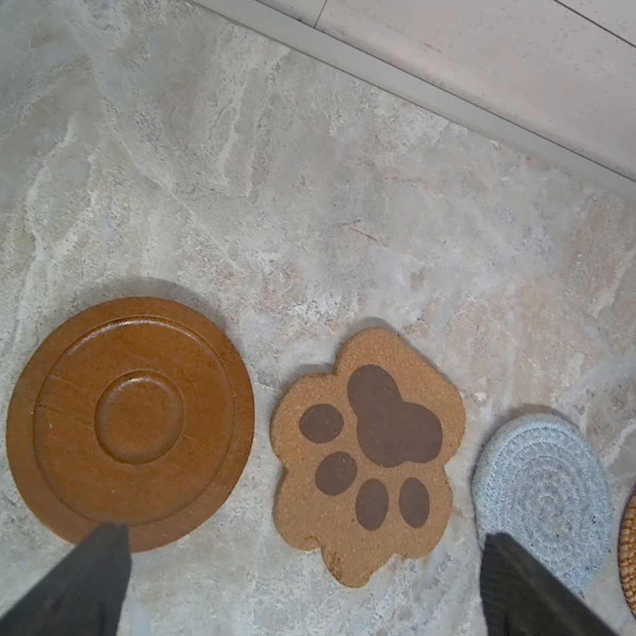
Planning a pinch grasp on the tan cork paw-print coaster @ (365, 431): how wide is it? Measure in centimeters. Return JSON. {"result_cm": 11.8}
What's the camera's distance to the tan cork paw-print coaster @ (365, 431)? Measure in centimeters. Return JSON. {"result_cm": 25.4}
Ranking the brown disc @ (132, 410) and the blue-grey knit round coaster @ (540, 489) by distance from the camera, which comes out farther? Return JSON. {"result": "blue-grey knit round coaster"}
